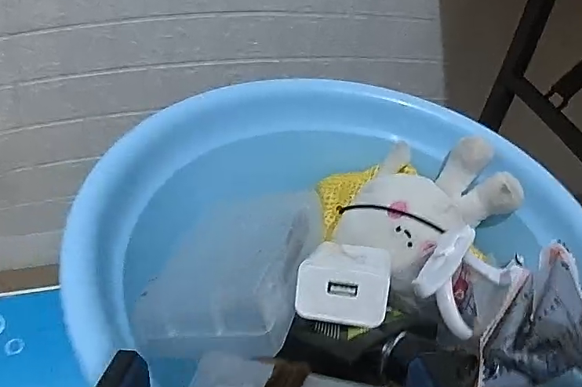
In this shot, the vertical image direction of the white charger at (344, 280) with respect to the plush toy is down.
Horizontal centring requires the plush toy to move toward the left.
